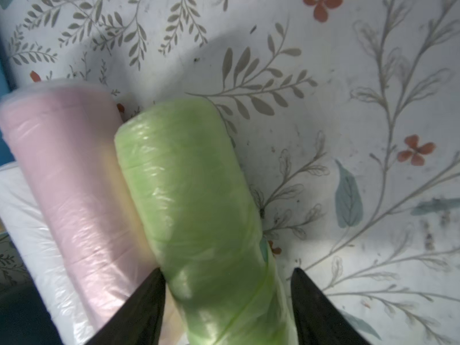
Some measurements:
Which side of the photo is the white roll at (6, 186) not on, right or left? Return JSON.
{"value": "right"}
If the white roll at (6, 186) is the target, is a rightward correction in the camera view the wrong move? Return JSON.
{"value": "yes"}
